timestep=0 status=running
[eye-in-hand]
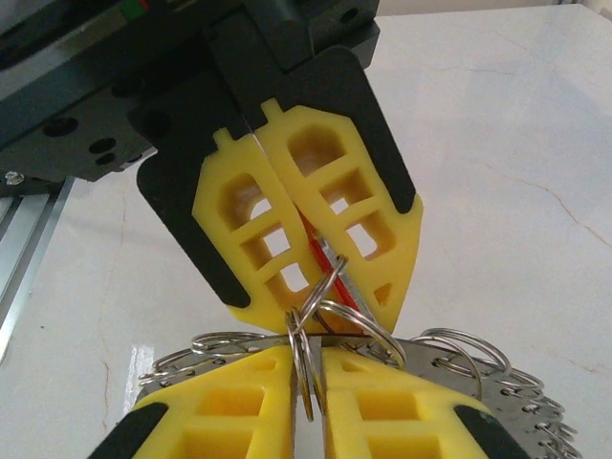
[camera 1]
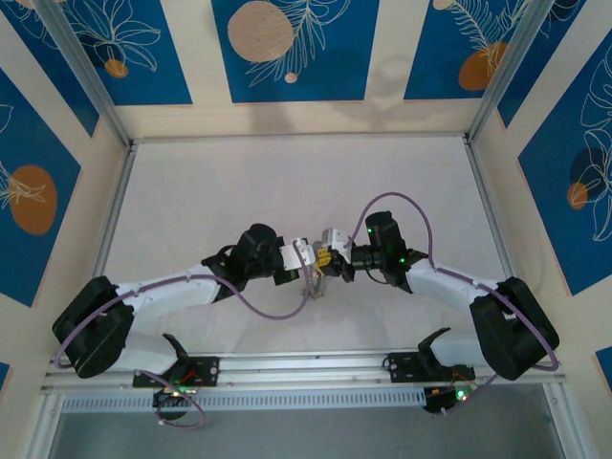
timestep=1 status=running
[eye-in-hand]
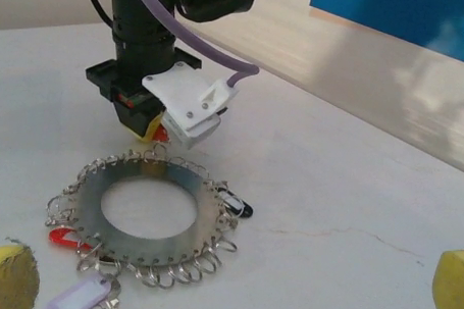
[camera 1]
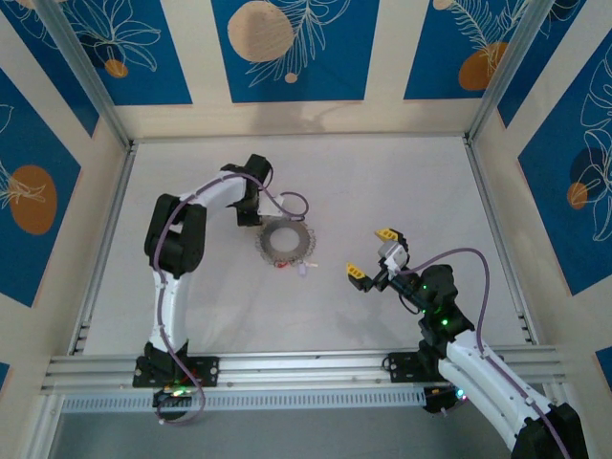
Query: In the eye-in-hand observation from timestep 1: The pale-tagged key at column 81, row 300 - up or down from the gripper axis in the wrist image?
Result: Down
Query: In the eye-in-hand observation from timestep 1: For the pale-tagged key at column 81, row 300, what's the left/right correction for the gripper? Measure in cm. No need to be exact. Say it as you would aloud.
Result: Left: eleven centimetres
